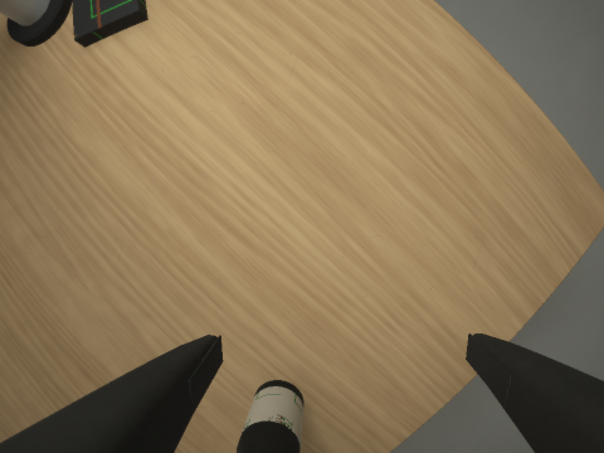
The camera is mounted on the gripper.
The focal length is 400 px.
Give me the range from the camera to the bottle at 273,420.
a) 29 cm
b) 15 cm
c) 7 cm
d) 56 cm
a
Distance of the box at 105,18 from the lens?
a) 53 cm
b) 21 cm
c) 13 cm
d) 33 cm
d
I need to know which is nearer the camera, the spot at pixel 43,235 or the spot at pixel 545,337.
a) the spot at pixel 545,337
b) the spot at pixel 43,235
b
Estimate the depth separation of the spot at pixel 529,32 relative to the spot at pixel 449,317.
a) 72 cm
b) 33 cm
a
